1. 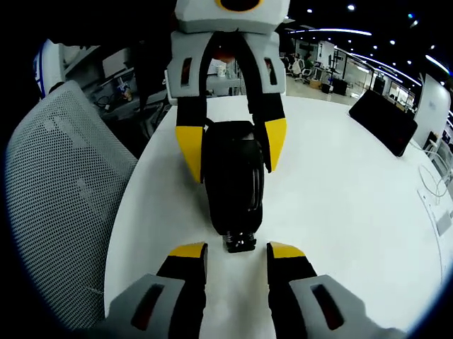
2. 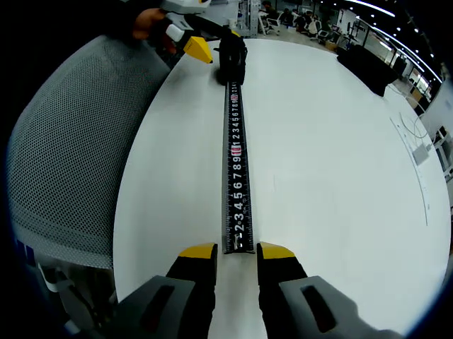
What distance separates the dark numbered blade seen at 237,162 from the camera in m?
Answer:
about 0.151 metres
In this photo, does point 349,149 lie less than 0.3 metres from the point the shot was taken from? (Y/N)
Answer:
Y
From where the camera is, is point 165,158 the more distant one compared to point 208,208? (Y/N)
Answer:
Y
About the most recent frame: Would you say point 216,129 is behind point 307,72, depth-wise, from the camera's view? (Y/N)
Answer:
N
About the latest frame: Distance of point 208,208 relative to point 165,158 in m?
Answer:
about 0.086 metres
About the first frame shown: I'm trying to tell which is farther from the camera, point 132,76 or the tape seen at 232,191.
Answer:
point 132,76
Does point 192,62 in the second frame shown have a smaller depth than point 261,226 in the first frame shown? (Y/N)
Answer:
N
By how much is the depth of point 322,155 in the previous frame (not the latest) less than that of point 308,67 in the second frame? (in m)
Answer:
0.065 metres
